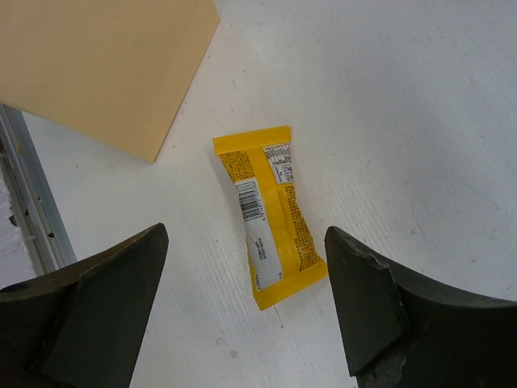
**Question:** Horizontal alignment with the yellow wrapper at pixel x=271, y=218 requires moving which way, left or right?
1. right
2. left
**Answer:** 1

**Question:** Can you tell how far the yellow wrapper at pixel x=271, y=218 is from the camera?
1. 974 millimeters
2. 240 millimeters
3. 483 millimeters
**Answer:** 2

